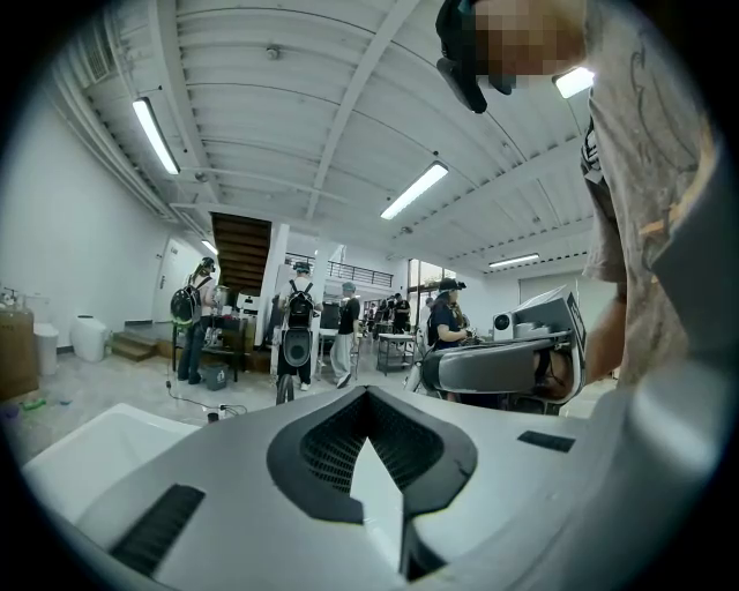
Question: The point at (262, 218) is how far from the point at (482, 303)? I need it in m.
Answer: ~6.52 metres

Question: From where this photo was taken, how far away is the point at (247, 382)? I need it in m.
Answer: ~1.99 metres

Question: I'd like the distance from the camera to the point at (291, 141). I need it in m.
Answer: ~1.50 metres

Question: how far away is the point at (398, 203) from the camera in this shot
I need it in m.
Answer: ~2.12 metres

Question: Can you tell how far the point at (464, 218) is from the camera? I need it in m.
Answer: ~2.73 metres

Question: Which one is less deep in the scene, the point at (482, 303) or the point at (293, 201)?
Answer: the point at (293, 201)

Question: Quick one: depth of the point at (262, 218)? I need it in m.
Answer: ~2.77 metres

